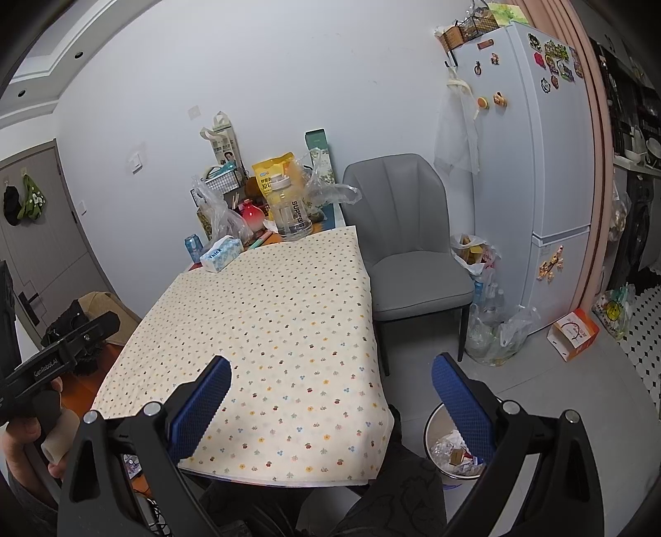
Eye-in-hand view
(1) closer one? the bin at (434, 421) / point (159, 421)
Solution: Point (159, 421)
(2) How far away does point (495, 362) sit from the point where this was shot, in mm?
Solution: 982 millimeters
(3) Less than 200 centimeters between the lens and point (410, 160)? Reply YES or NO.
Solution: YES
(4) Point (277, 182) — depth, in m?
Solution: 0.759 meters
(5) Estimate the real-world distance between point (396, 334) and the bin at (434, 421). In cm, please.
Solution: 80.8 centimeters
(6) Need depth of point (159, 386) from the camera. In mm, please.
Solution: 403 millimeters
